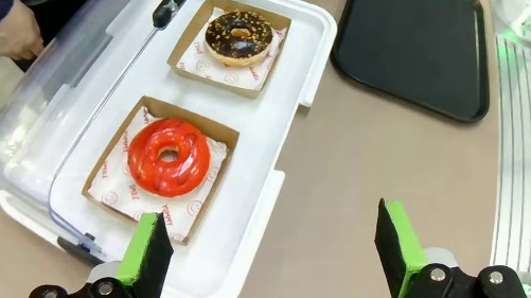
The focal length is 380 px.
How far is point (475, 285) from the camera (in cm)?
8.4
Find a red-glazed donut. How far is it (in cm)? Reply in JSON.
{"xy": [163, 178], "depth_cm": 39.5}
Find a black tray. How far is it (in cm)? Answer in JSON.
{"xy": [410, 35], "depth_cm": 59.1}
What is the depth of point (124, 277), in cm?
9.9
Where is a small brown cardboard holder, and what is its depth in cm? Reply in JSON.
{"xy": [159, 109], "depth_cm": 45.5}
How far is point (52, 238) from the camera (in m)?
0.361
